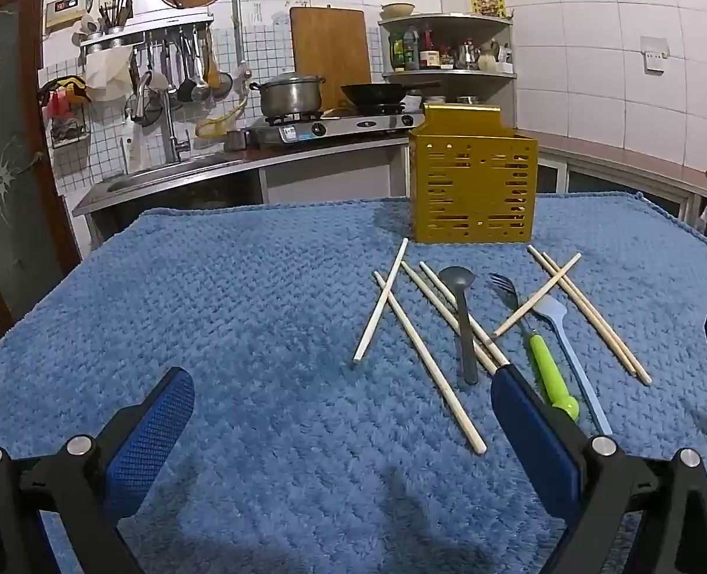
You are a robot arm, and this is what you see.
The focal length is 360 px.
**Question:** Please compute the straight-line distance between point (406, 71) and point (473, 418). Measure in m. No need to be exact.
**Answer:** About 1.91 m.

**Question:** What's the distance from my viewpoint to point (439, 454) (m)? No need to be exact.
**Answer:** About 0.18 m.

**Question:** Would you say point (627, 292) is behind point (406, 71), depth-wise, from the camera's view?
**Answer:** No.

